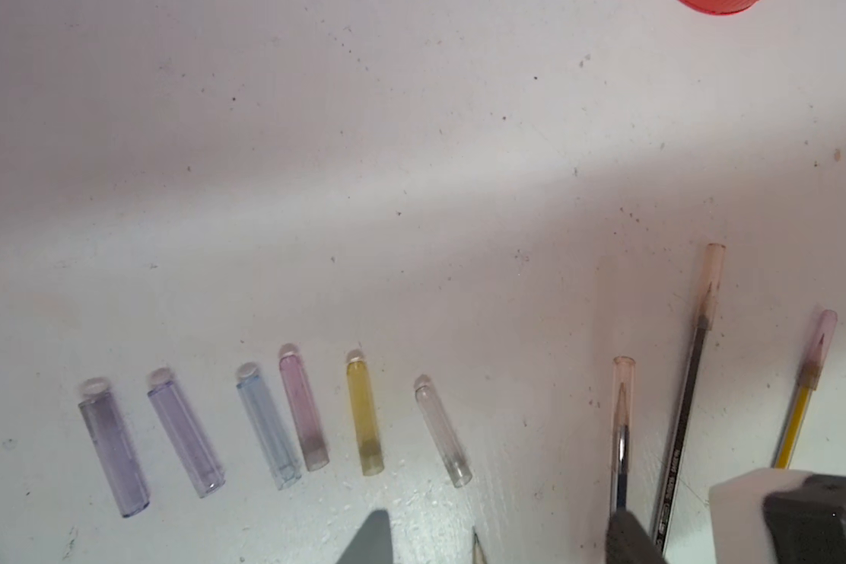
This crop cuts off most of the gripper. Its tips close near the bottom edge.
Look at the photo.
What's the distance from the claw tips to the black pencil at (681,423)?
about 21.6 centimeters
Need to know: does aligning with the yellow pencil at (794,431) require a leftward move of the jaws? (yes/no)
no
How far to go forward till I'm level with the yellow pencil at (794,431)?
about 16.9 centimeters
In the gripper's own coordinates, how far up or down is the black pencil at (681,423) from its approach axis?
down by 11.8 centimeters
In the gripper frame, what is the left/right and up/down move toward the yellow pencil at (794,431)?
right by 18.0 centimeters, down by 14.2 centimeters
